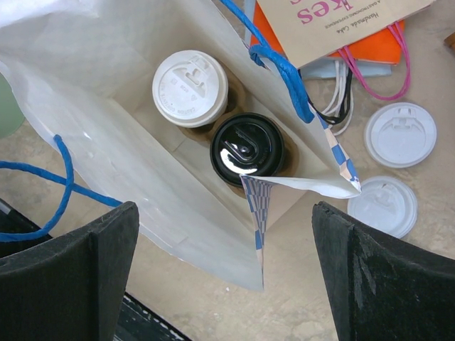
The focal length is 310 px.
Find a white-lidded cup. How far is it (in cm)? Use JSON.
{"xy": [190, 87], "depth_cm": 35.3}
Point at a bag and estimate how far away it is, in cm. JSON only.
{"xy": [99, 56], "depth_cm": 31.6}
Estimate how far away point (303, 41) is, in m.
0.427
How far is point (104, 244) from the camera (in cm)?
10.8
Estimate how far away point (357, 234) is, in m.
0.100
